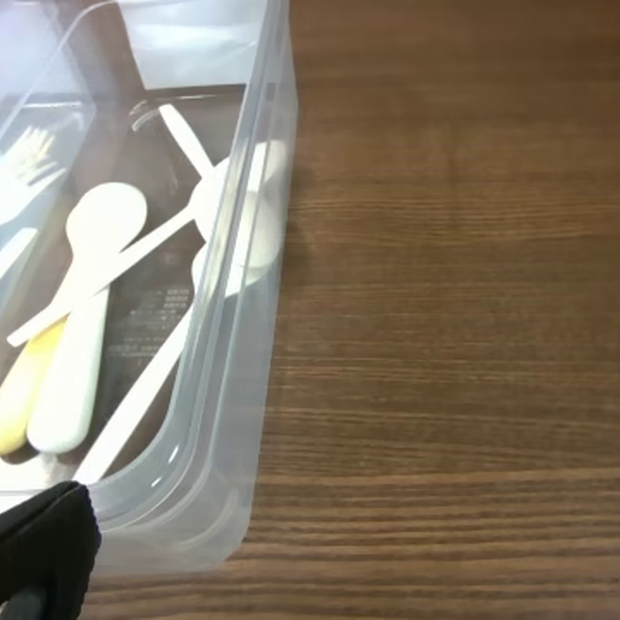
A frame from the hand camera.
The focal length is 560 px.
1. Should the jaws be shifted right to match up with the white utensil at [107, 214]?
No
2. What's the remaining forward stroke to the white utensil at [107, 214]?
~0.217 m
